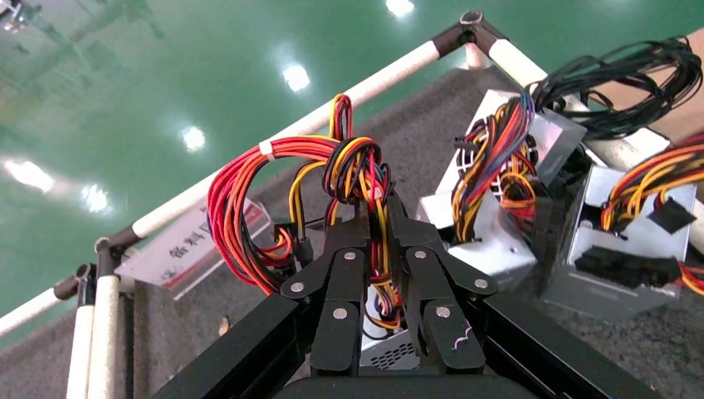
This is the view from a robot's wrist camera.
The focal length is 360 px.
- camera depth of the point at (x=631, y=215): 23.5 centimetres
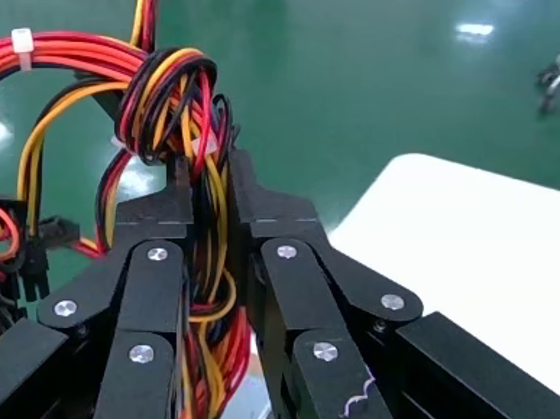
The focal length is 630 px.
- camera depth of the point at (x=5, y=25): 354.5 centimetres
